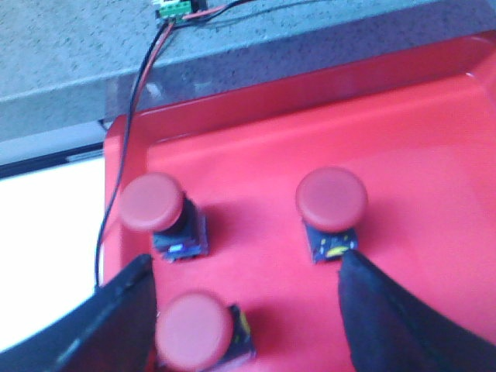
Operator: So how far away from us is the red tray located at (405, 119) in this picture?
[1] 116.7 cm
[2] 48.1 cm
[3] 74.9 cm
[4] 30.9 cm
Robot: 4
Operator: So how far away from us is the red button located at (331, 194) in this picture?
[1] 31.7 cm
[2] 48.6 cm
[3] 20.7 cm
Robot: 3
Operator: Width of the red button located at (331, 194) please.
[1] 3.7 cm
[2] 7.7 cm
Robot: 1
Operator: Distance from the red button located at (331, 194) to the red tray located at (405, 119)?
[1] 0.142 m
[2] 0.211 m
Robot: 1
